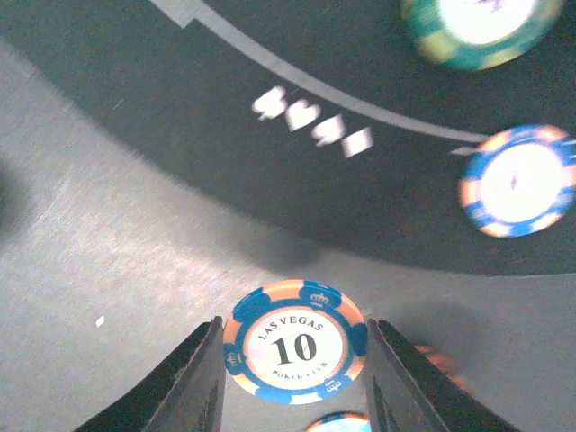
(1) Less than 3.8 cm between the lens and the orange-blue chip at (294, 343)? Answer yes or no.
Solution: No.
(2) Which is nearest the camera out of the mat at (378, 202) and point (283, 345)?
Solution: Point (283, 345).
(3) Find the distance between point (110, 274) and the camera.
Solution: About 13.4 cm.
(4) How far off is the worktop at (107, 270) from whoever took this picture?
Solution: About 13.4 cm.
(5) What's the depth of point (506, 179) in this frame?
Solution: About 12.3 cm.
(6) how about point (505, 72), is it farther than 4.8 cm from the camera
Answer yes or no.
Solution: Yes.
